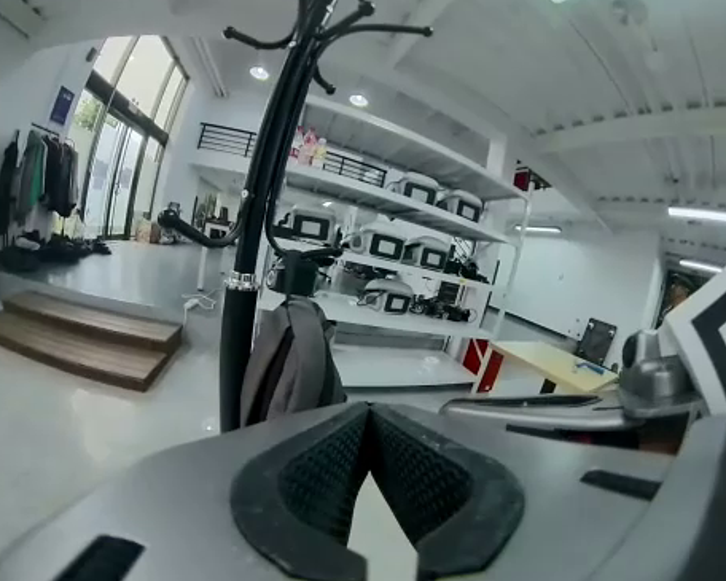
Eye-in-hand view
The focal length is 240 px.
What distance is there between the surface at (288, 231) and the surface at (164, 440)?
My estimate is 1.32 meters.
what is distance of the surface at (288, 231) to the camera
Estimated at 1.42 meters.
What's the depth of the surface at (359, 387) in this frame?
Estimated at 1.79 meters.
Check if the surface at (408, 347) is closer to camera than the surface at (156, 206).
yes
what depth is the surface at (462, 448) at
Roughly 0.07 meters.
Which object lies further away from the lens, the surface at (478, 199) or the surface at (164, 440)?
The farther one is the surface at (478, 199).
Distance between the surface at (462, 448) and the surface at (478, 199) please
Best guess: 2.00 meters.
